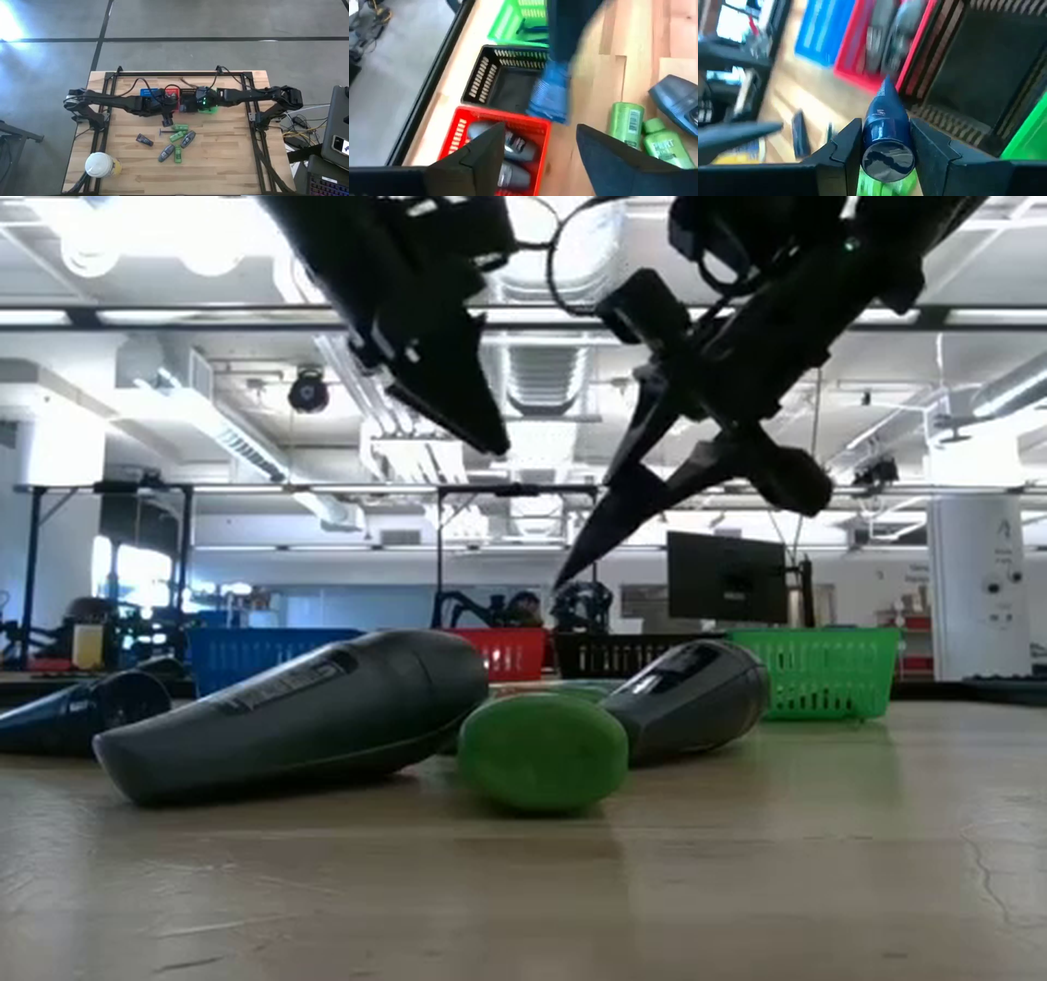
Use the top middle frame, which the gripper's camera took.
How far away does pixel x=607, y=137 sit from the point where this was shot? 8.4 cm.
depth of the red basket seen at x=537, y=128 24.8 cm.
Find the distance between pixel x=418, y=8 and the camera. 225.1 cm.
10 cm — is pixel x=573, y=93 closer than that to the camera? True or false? False.
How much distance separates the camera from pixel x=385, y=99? 181.6 cm.
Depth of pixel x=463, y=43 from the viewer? 41.0 cm.
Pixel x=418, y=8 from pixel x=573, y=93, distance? 271.0 cm.
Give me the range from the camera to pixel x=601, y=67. 28.6 cm.
